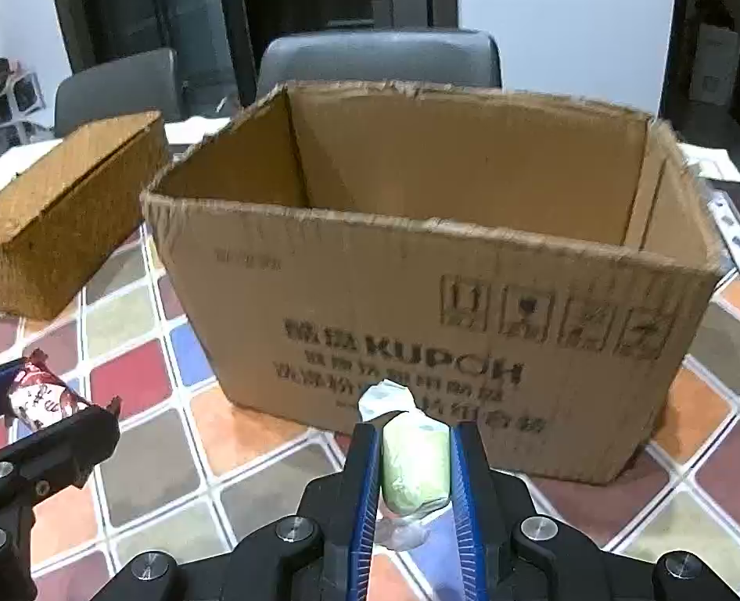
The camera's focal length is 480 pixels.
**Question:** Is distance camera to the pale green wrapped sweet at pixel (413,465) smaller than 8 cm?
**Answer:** Nope

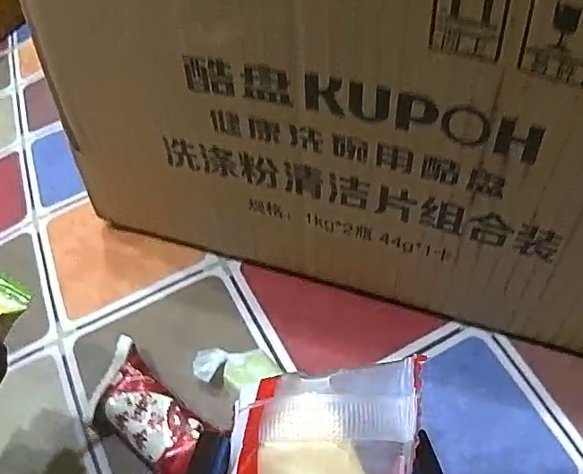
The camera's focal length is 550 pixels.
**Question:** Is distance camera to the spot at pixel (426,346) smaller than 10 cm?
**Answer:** Nope

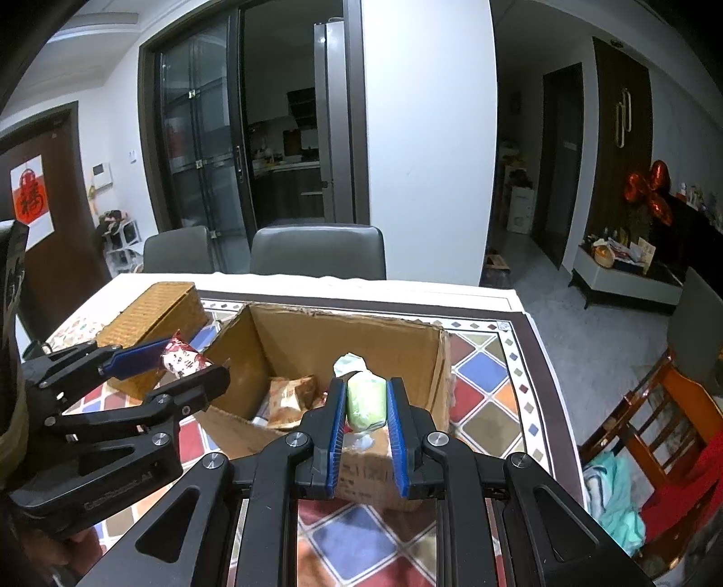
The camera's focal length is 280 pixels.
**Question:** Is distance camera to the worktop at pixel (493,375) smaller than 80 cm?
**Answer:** Yep

